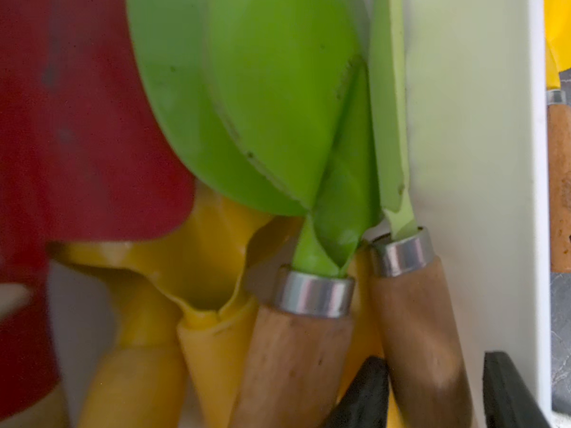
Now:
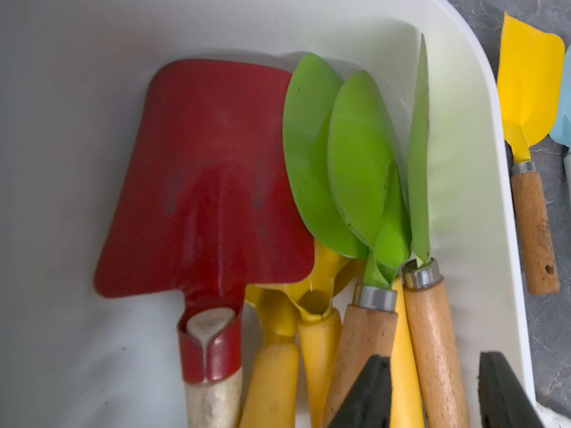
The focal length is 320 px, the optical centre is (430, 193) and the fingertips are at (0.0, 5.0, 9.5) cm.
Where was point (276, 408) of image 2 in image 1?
out of view
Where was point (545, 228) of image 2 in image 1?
out of view
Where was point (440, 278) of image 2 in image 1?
[433, 258]
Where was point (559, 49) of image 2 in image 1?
out of view
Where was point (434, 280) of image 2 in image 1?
[424, 261]
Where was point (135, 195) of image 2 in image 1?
out of view
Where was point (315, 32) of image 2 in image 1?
out of view
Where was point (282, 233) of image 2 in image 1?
[124, 154]
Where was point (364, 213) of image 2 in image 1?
[287, 141]
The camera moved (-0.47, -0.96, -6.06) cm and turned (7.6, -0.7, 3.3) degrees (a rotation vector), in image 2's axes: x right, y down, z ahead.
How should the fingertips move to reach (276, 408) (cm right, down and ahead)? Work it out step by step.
Same point in image 1: out of view, so can't triangulate
Depth: about 11.8 cm
Right of the camera: about -5.7 cm
Down from the camera: about 7.5 cm
Offset = (right, down, depth) - fingertips = (-5.7, 7.5, 11.8) - (0.0, 5.0, 9.5) = (-5.7, 2.5, 2.3) cm
Would closing now pinch that exact spot? no
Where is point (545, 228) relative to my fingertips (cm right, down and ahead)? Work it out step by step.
Same point in image 1: out of view, so can't triangulate
Depth: about 22.0 cm
Right of the camera = (x - centre x) * depth / focal length = (545 - 430) * 22.0 / 320 = 7.9 cm
Down from the camera = (y - centre y) * depth / focal length = (228 - 193) * 22.0 / 320 = 2.4 cm
Offset = (right, down, depth) - fingertips = (7.9, 2.4, 22.0) - (0.0, 5.0, 9.5) = (7.9, -2.6, 12.5) cm
Would closing now pinch that exact spot? no
